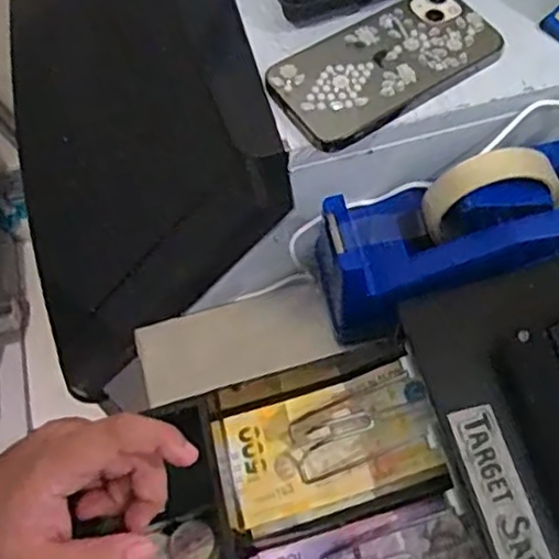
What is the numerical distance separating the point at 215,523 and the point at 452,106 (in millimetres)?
284

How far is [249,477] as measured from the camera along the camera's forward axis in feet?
1.47

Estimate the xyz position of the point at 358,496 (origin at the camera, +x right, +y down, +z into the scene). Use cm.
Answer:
(4.8, 12.8, 43.5)

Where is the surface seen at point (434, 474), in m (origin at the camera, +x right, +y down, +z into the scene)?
(0.092, 0.114, 0.426)

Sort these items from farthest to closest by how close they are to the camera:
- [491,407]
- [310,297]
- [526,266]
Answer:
1. [310,297]
2. [526,266]
3. [491,407]

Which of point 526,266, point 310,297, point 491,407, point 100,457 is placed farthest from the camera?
point 310,297

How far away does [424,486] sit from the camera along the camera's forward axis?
426 millimetres

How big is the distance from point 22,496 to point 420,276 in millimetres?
254

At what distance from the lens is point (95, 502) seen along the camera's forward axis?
39.4 cm

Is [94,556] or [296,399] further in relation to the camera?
[296,399]

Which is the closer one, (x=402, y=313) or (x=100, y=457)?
(x=100, y=457)

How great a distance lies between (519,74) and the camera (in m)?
0.44

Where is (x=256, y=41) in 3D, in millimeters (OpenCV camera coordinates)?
(-15, -159, 468)

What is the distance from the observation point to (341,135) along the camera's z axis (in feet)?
1.38

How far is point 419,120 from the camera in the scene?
1.436 feet

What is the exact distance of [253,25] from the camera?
0.47 metres

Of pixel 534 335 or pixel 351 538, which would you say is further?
pixel 351 538

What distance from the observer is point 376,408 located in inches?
17.39

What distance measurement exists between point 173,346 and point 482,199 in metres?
0.26

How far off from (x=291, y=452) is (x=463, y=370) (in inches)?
4.73

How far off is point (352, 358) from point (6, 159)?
1.14 metres

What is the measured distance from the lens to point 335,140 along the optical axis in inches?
16.54

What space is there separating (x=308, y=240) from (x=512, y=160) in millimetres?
169
